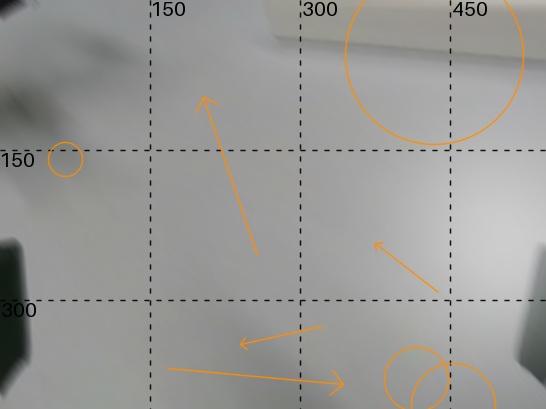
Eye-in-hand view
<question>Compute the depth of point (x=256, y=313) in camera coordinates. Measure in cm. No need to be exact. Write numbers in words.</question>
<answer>Nineteen centimetres.</answer>
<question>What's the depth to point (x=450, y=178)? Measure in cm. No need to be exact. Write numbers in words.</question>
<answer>Twenty-one centimetres.</answer>
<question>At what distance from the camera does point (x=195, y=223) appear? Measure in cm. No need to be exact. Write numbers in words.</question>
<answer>Twenty-three centimetres.</answer>
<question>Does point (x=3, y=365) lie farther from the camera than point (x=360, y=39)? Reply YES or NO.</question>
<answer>NO.</answer>
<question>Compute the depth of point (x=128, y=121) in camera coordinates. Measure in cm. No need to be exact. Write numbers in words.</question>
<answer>Thirty-one centimetres.</answer>
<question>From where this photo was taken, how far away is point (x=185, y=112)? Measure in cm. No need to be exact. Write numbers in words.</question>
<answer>Thirty centimetres.</answer>
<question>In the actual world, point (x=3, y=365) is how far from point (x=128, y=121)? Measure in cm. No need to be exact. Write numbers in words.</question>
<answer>Twenty-five centimetres.</answer>
